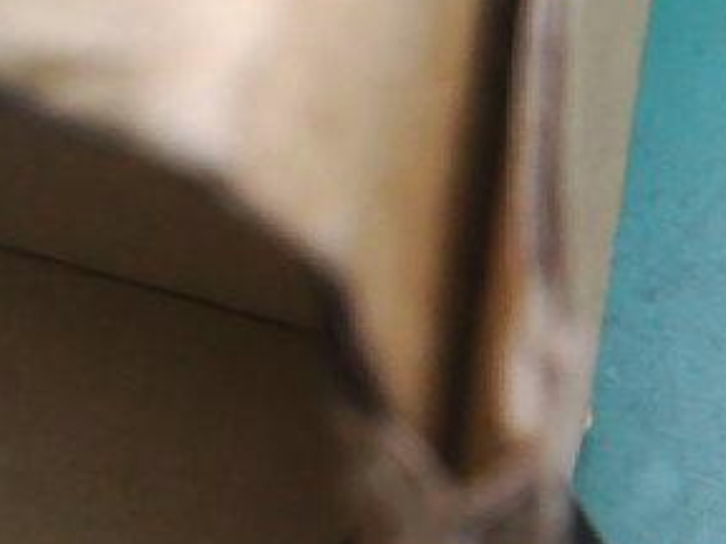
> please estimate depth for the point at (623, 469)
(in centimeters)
Roughly 23.4 cm.
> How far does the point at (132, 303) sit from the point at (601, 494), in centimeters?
Roughly 9.6 cm.
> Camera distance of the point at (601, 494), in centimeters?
Roughly 23.3 cm.
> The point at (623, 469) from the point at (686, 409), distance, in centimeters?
Roughly 1.7 cm.
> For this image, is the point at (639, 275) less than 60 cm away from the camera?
Yes.
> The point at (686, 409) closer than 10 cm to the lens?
No.
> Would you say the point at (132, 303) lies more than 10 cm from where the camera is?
Yes.
